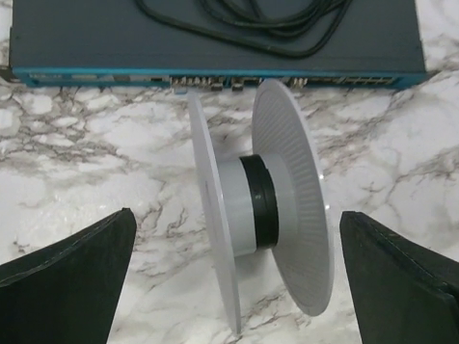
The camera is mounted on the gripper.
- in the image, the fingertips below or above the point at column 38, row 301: Above.
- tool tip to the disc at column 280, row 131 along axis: 13.0 cm.
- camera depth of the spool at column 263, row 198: 28.5 cm.
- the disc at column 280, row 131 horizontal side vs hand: Right.
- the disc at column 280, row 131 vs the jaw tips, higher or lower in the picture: Higher.
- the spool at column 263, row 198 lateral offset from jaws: Right 1.2 cm.
